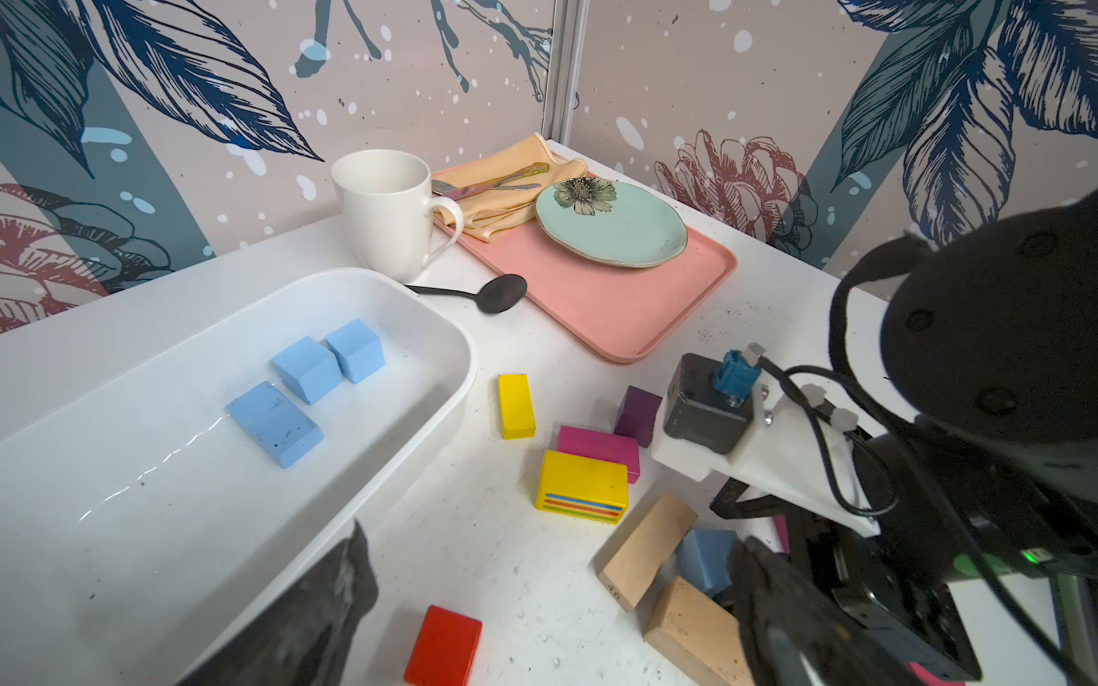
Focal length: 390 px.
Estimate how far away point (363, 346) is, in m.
0.30
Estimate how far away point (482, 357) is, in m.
0.35
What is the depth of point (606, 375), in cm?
35.5
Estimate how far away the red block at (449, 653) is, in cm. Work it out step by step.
Actual size: about 2.9 cm
Opposite edges: (416, 642), (473, 662)
Apparent size = sqrt((473 - 416)^2 + (662 - 642)^2) = 60 px
Depth = focal length * actual size / apparent size = 390 * 2.9 / 60 = 18.9 cm
